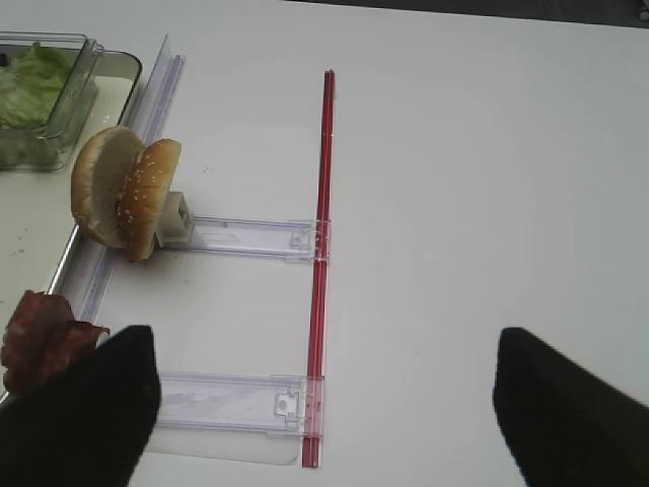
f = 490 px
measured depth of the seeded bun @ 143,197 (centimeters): 32.6
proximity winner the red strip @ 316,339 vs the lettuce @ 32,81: red strip
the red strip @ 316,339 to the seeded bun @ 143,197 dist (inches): 6.1
